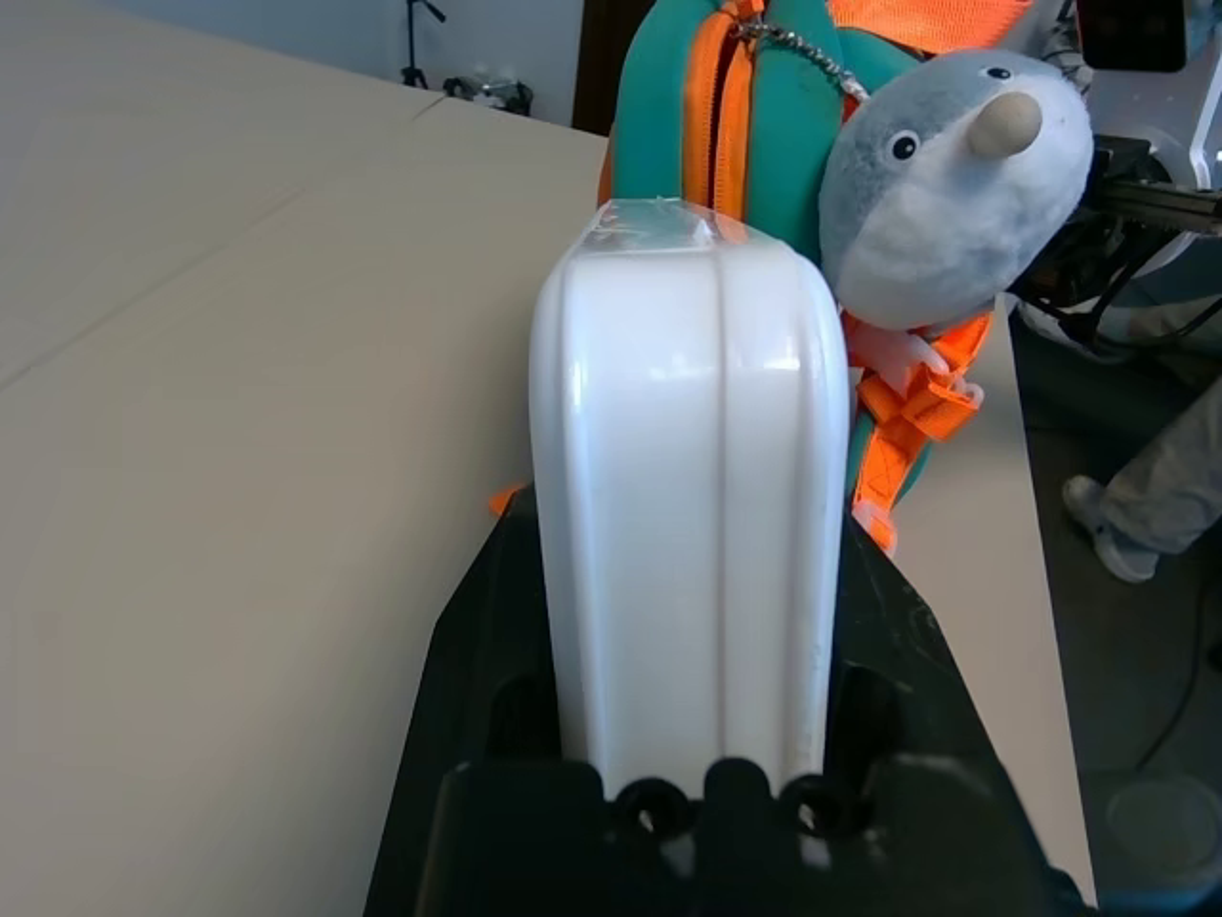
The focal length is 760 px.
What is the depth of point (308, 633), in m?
0.315
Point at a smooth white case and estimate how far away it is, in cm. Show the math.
Pixel: (690, 367)
Edges: (539, 498), (842, 498)
Size in pixels = 842 - 539 = 303 px
True size: about 2.8 cm
Depth = focal length * true size / size in pixels = 760 * 2.8 / 303 = 7.0 cm
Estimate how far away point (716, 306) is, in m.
0.066
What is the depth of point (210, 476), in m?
0.365
